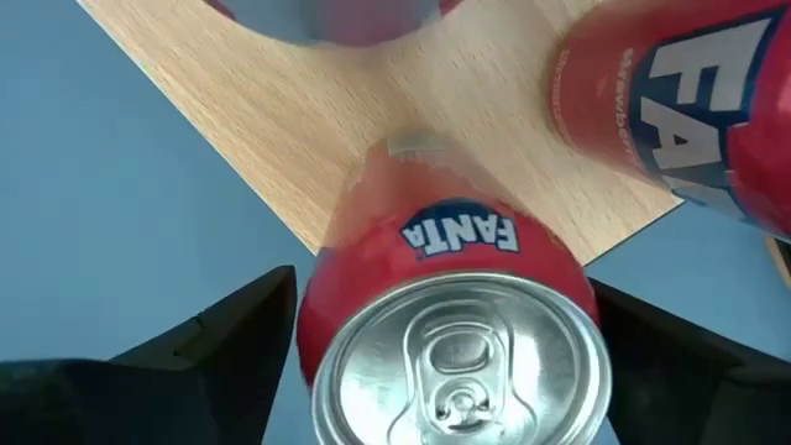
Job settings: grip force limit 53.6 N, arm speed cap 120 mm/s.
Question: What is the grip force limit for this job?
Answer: 53.6 N

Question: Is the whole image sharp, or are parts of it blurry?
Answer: Parts of it are blurry

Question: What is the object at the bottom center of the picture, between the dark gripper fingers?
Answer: It is a red Fanta drink can with a silver top.

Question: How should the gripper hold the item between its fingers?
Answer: Grip it firmly but gently around its sides so the thin metal doesn't dent, and keep clear of the pull tab.

